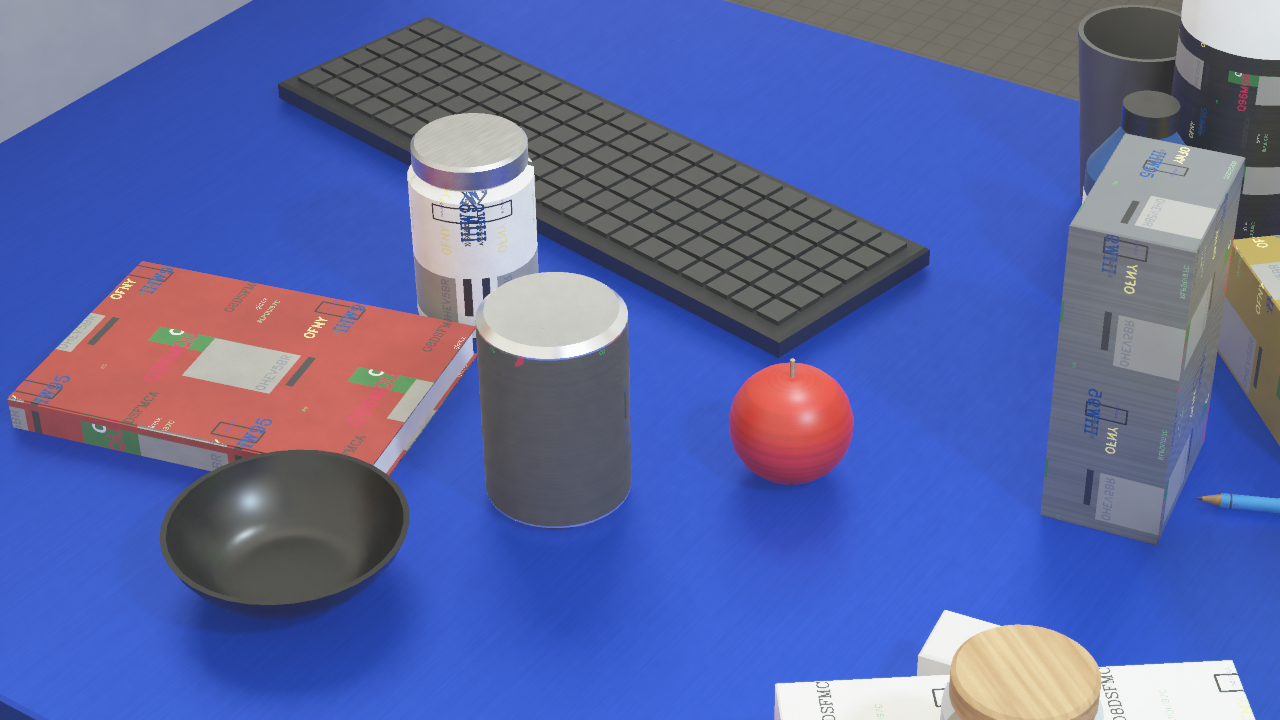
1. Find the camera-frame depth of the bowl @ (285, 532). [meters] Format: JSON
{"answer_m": 1.21}
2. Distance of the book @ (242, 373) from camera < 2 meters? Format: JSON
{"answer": true}
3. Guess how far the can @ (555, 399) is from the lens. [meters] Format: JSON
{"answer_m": 1.17}
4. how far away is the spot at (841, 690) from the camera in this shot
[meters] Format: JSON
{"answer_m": 1.06}
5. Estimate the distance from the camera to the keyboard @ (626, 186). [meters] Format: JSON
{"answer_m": 1.46}
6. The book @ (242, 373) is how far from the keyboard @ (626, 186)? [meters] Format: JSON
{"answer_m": 0.28}
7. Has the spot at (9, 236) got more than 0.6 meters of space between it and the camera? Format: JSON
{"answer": true}
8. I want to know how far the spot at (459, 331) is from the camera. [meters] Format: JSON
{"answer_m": 1.33}
